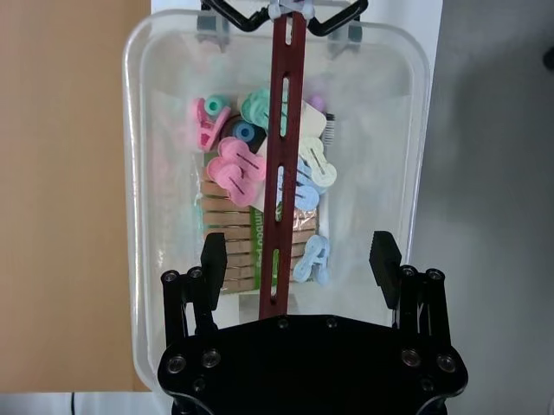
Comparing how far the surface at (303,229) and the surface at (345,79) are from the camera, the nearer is the surface at (345,79).
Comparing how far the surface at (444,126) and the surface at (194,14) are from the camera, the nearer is the surface at (194,14).
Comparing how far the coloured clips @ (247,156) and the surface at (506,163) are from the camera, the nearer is the coloured clips @ (247,156).
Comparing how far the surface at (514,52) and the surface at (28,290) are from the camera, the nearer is the surface at (28,290).
